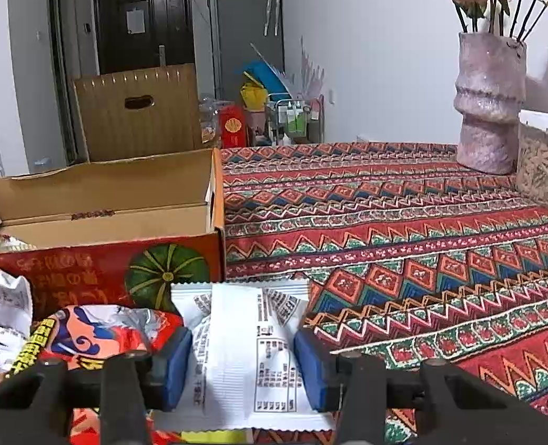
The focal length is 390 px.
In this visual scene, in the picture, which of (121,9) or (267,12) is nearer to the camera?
(267,12)

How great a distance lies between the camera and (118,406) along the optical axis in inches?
2.58

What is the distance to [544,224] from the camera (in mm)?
420

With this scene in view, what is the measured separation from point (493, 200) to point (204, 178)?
0.40 metres

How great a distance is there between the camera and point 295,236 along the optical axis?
1.300ft

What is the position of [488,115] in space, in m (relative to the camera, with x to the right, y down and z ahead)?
(0.356, -0.179, 0.561)

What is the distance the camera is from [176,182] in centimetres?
46.0

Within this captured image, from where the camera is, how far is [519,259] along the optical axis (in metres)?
0.34

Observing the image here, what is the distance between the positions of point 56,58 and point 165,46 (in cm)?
157.0

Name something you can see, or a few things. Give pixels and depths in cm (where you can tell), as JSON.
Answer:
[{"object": "red-orange packet", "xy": [96, 333], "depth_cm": 20.2}, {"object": "white snack packet", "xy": [243, 339]}]

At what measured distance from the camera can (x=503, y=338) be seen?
0.798 ft

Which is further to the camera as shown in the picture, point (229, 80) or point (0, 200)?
point (229, 80)

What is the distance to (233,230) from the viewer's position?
0.41 metres

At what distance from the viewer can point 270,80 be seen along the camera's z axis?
103.14 inches

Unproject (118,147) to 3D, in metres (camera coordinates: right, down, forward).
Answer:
(-0.485, -0.240, 1.146)

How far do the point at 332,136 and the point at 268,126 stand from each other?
0.38 m

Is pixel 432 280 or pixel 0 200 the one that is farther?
pixel 0 200

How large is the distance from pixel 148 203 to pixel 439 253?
33.9 cm
